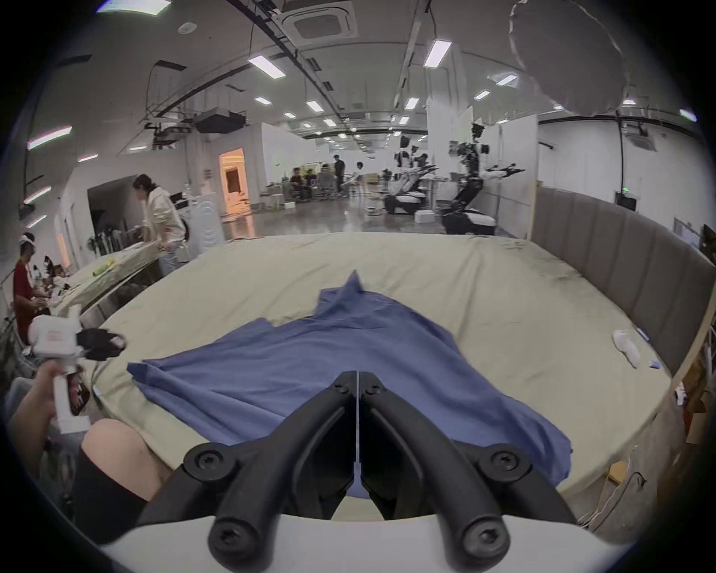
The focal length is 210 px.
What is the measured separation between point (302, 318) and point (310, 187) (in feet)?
23.422

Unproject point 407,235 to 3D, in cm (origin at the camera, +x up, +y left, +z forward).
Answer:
(26.3, -25.7, 105.2)

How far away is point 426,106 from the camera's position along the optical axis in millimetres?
4444

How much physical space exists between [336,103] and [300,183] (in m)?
3.666

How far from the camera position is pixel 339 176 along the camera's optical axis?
6.549 metres

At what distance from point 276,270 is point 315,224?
3145mm

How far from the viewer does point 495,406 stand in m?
0.236

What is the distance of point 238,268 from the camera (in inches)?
30.46

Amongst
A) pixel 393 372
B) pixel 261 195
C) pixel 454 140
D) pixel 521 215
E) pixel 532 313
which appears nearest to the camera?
pixel 393 372

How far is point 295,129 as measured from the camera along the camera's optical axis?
21.211 ft

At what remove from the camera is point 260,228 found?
382.4cm

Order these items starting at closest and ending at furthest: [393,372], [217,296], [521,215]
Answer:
[393,372]
[217,296]
[521,215]

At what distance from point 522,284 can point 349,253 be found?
648 mm

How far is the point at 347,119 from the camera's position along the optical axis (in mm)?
6444

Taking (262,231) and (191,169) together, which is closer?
(262,231)

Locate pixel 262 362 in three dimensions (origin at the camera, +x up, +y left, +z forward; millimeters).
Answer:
(-138, 175, 349)

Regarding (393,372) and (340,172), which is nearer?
(393,372)

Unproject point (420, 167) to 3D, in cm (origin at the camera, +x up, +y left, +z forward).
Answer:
(224.2, -116.5, 346.5)

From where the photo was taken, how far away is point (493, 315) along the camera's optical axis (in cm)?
44.0

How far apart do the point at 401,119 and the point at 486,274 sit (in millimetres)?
8329

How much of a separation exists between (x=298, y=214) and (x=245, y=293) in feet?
15.497

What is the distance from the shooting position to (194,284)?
67.1 centimetres

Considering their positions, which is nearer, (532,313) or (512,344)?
(512,344)
